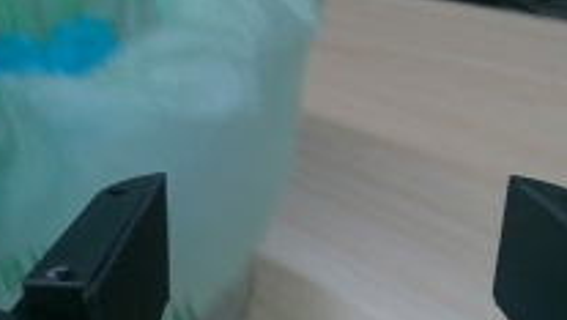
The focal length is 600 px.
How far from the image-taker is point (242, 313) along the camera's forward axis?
0.944ft

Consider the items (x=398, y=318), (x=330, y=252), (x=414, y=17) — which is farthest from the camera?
(x=414, y=17)

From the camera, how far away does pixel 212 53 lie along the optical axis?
177 millimetres

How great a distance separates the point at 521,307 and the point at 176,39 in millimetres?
124

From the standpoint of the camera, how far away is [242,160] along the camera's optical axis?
0.181 m

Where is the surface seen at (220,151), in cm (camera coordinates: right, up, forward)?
(-1.8, 0.2, 17.4)

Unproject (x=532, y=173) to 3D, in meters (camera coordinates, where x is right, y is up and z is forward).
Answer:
(0.141, -0.008, 0.337)

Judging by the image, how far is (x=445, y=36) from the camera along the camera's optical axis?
0.471 m

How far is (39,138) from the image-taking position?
0.505 feet

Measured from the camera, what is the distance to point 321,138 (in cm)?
39.0

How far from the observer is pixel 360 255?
1.004 ft

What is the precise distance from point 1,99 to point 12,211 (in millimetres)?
31

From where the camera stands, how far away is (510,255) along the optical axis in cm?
9.9

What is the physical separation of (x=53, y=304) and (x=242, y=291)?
0.777ft

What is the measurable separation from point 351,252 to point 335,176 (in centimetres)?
6.2

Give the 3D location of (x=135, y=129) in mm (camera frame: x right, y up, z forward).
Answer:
(-40, 8, 161)

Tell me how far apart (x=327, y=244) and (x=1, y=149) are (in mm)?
196

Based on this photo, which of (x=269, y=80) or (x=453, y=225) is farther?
(x=453, y=225)

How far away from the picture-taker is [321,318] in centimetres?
27.9

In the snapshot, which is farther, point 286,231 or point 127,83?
point 286,231

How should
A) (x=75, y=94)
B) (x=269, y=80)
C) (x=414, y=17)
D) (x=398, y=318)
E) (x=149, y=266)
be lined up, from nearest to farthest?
(x=149, y=266) → (x=75, y=94) → (x=269, y=80) → (x=398, y=318) → (x=414, y=17)

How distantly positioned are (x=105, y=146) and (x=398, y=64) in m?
0.326

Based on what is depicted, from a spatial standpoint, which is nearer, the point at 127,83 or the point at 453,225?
the point at 127,83
